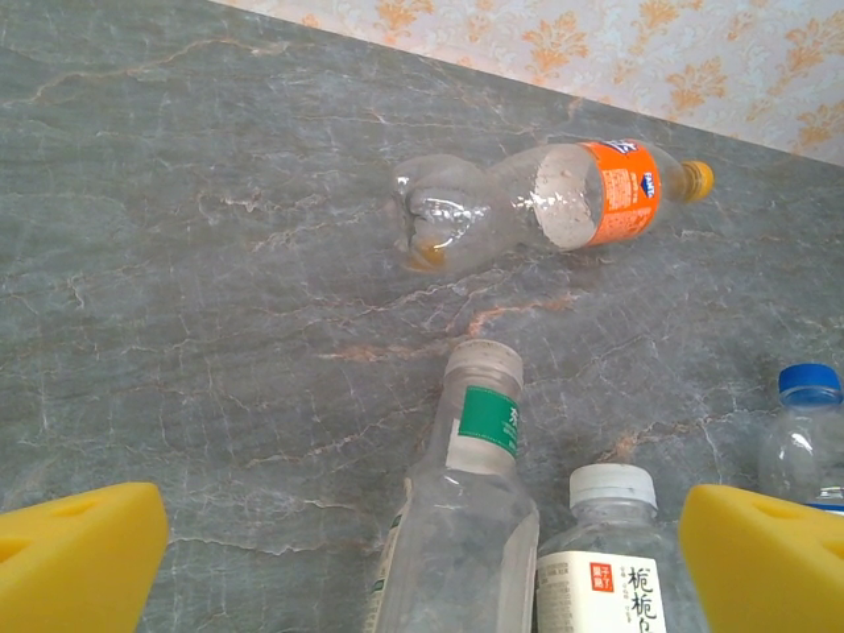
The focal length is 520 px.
**Question:** If a flashlight at the orange-labelled bottle at column 555, row 199 were aimed straight at the blue-capped bottle at column 805, row 427, which way across the photo would its beam point, left or right?
**Answer:** right

**Question:** To turn away from the blue-capped bottle at column 805, row 427, should the wrist camera pan right or left?
**Answer:** left

**Question:** On which side of the orange-labelled bottle at column 555, row 199, left or right as the camera sees it, should a brace go so it doesn't tip when the gripper pulls it sideways?
**Answer:** left

**Question:** Within the frame, could more equal-width items be lined up side by side to the right of the white-labelled bottle at column 607, row 569 than to its left?
**Answer:** no

